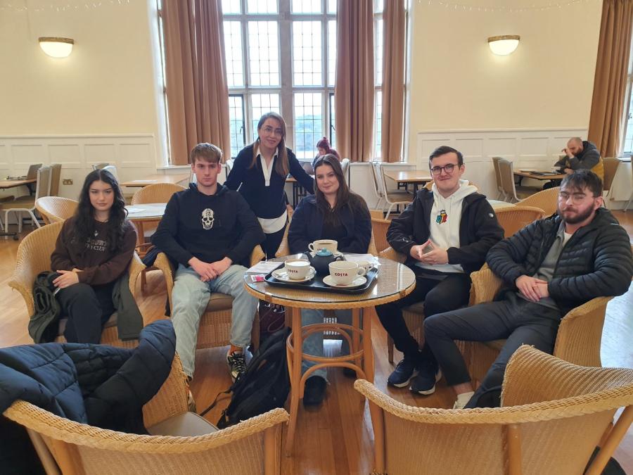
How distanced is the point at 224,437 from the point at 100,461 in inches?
9.0

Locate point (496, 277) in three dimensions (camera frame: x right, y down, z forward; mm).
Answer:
(800, 178, 1899)

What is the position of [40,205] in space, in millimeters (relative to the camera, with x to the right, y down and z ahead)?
(-1873, -220, 2908)

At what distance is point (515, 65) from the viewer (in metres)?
5.86

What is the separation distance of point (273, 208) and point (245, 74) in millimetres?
4363

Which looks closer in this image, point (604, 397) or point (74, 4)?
point (604, 397)

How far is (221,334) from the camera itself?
2.17 meters

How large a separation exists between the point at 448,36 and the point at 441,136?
51.7 inches

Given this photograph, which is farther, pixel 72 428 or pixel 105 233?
pixel 105 233

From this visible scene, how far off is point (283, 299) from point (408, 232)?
1.04m

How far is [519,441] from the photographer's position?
2.49 feet

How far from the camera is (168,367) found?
1083mm

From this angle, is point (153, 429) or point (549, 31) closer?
point (153, 429)

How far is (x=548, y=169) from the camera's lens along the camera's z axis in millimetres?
6012

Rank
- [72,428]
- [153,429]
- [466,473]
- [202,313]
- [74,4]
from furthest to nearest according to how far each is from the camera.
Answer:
[74,4]
[202,313]
[153,429]
[466,473]
[72,428]

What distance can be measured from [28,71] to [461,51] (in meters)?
5.77

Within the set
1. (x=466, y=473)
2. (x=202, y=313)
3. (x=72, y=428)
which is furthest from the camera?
(x=202, y=313)

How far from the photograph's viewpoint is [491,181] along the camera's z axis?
6.23m

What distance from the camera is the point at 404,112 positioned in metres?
6.12

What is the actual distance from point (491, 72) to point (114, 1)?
5055mm

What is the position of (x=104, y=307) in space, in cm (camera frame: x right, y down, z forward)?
(-97, 32, 196)

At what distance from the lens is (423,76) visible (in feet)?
19.3

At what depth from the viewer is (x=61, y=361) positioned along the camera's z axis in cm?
90
